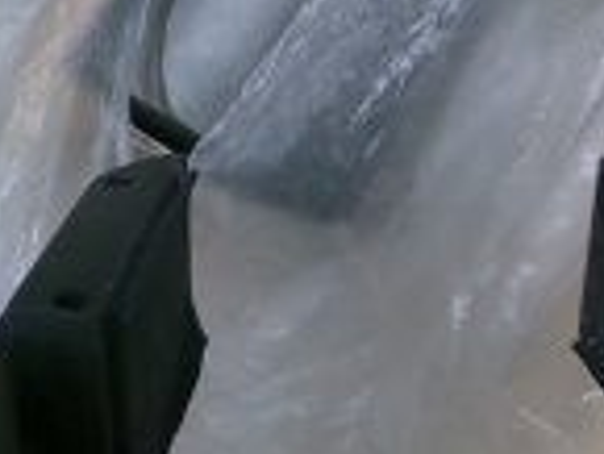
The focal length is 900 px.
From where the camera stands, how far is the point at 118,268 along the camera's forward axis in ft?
0.27

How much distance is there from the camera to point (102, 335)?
0.07 meters

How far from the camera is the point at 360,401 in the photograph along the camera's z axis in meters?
0.16

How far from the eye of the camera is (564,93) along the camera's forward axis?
0.16 meters

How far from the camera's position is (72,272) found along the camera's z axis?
0.08 metres

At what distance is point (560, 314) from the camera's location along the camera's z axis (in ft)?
0.52

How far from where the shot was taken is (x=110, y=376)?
7.6 centimetres

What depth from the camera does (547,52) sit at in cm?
16.1

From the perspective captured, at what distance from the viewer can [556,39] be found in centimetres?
16.1
